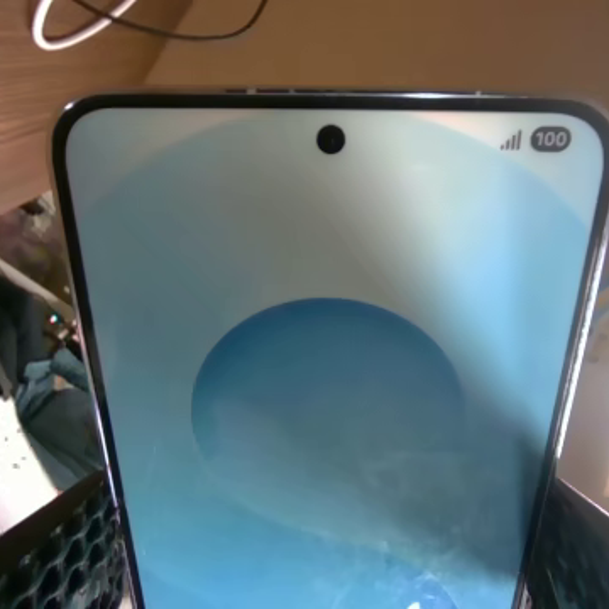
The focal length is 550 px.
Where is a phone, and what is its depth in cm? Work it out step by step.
Position in the image: (337, 242)
Endpoints: (87, 350), (581, 350)
Span in the image = 581 - 87 = 494 px
Physical span ≈ 7.4 cm
Distance = focal length * physical span / span in the image = 550 * 7.4 / 494 = 8.2 cm
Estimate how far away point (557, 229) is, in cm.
7.5
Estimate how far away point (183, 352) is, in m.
0.08
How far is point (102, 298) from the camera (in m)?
0.08
